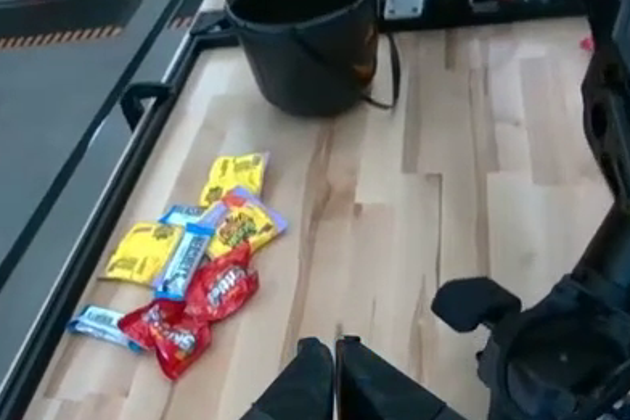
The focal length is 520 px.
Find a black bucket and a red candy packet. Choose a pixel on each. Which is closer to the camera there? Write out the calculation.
Black bucket: pixel (293, 63), depth: about 56.2 cm
Red candy packet: pixel (225, 280), depth: about 49.7 cm
Compare the depths: 49.7 < 56.2
Closer to the camera: red candy packet
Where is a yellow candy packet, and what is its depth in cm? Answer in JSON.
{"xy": [143, 251], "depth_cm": 55.1}
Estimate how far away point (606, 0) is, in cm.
27.6
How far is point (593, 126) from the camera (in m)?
0.272
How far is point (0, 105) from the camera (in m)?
2.543
